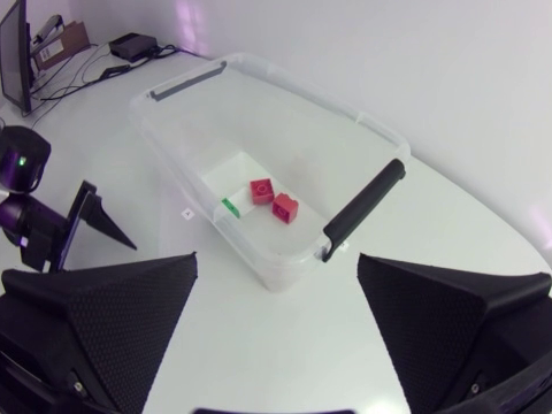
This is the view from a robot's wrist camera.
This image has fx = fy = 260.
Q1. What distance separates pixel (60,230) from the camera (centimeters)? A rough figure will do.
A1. Depth: 22 centimeters.

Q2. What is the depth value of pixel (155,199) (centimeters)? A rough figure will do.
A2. Roughly 40 centimeters.

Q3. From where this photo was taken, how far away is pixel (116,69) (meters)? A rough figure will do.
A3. 0.68 meters.

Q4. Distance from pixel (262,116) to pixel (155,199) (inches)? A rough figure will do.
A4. The distance is about 9 inches.

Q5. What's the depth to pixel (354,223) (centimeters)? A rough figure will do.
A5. Looks like 18 centimeters.

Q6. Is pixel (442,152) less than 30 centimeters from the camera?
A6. No.

